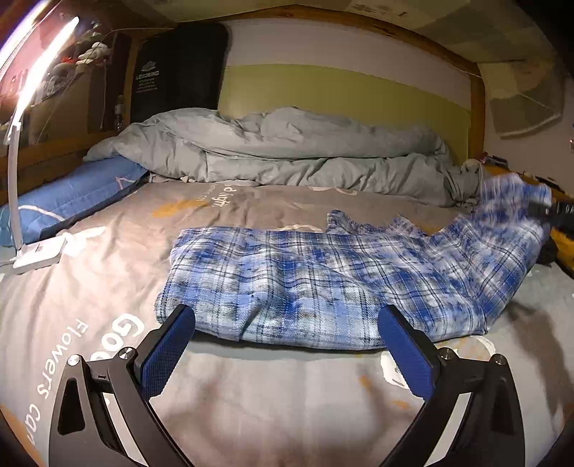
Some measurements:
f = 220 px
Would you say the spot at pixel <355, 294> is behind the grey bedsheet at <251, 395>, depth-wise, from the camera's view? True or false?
True
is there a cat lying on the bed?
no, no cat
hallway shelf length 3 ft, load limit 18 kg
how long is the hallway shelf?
3 ft
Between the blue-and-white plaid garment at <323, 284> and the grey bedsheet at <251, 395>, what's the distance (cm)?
11.5
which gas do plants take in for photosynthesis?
carbon dioxide
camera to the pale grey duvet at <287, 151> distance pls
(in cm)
63.9
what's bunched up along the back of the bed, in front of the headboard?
It's a rumpled pale grey duvet.
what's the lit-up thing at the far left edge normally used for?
lighting up the area
